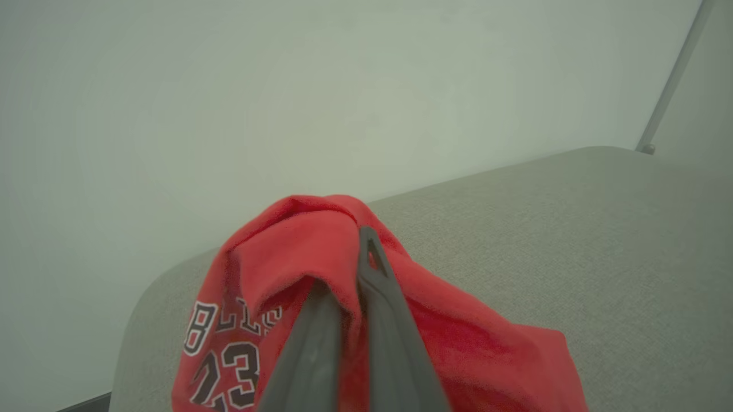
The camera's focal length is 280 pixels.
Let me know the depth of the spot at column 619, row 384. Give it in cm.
18.4cm
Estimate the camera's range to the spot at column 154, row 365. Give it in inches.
8.7in
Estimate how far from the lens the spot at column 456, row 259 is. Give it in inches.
11.1in
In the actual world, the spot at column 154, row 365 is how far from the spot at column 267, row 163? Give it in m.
0.276m
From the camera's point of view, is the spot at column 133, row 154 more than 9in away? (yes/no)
yes
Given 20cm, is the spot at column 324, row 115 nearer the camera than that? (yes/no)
no
